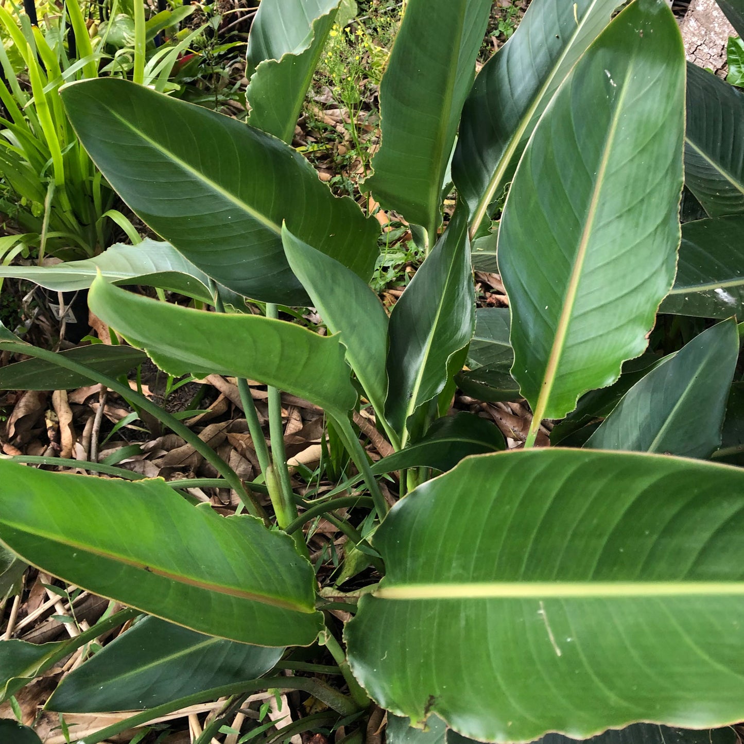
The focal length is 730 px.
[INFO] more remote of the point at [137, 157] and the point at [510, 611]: point at [137, 157]
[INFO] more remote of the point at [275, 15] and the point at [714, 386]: point at [275, 15]
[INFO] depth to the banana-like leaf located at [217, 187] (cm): 73
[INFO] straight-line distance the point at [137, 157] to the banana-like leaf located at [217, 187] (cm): 8
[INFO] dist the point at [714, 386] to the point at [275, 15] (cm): 63
